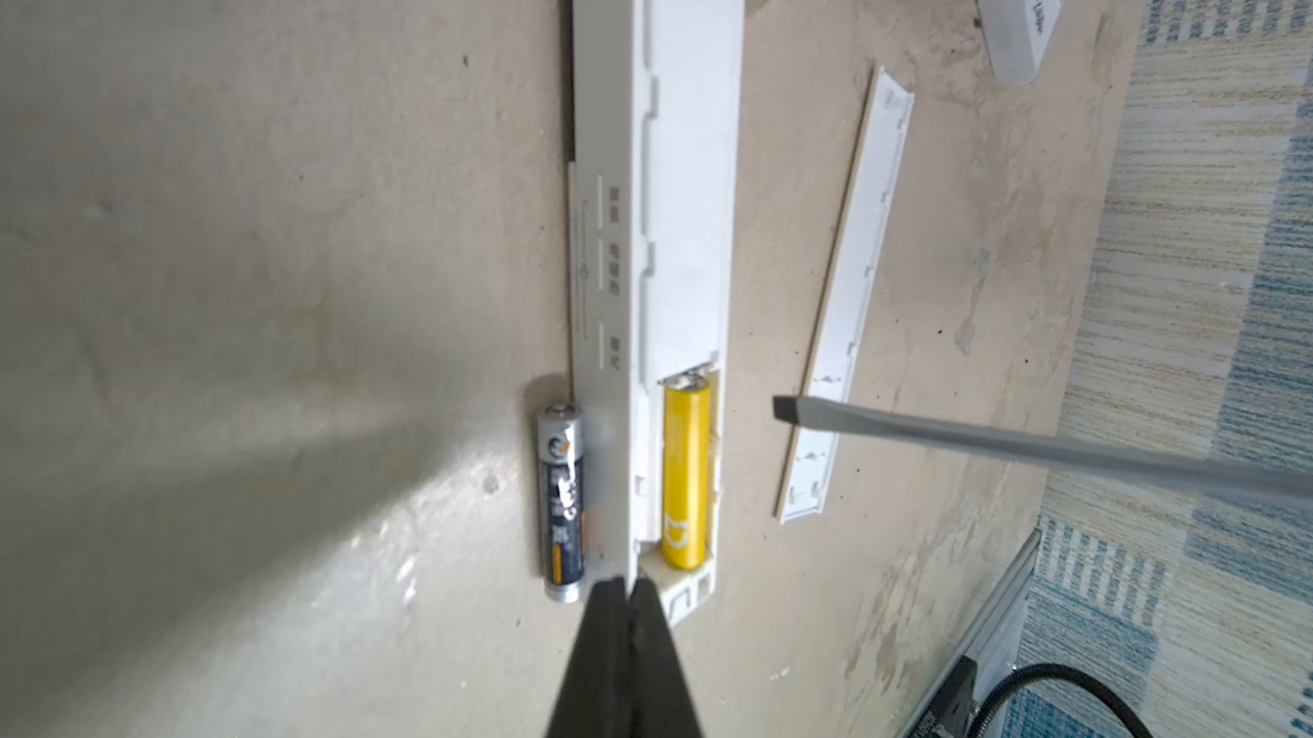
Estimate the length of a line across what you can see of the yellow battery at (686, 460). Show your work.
Physical size ≈ 4.4 cm
Edge pixels: (685, 569), (688, 375)
Size in pixels = √((688 - 685)² + (569 - 375)²) = 194 px
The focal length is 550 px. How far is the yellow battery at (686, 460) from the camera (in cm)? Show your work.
Distance = focal length × physical size / size in pixels = 550 × 4.4 / 194 = 12.5 cm
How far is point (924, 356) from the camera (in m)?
0.266
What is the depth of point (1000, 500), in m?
0.432
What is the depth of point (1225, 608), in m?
0.483
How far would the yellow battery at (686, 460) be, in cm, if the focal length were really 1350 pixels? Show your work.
Distance = focal length × physical size / size in pixels = 1350 × 4.4 / 194 = 30.6 cm
